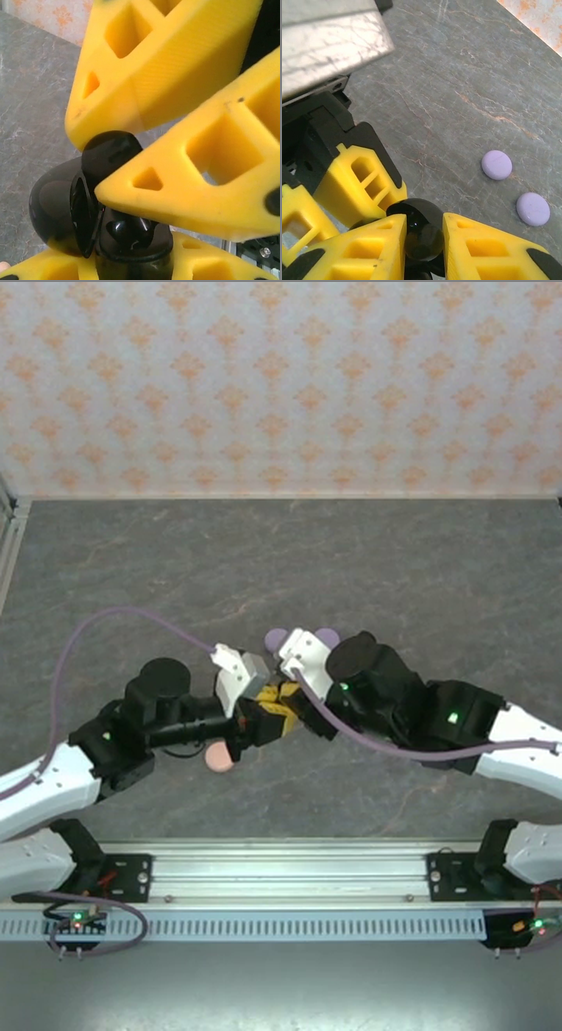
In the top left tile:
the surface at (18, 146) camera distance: 37.3cm
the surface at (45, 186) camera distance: 6.5cm
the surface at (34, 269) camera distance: 6.2cm
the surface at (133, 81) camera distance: 6.2cm
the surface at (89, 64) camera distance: 6.5cm
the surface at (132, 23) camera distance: 6.7cm
